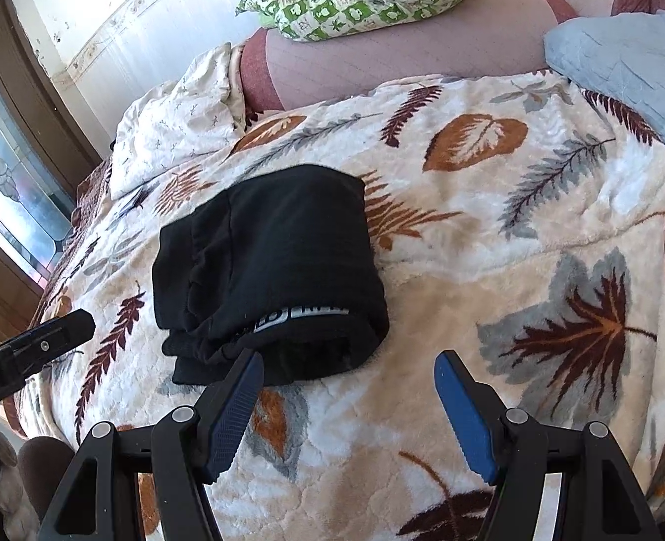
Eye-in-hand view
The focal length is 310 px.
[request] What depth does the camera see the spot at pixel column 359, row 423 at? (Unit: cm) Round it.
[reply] about 16 centimeters
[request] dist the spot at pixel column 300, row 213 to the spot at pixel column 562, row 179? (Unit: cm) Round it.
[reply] about 25 centimeters
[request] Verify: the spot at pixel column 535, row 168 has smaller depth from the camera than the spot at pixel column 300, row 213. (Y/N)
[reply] N
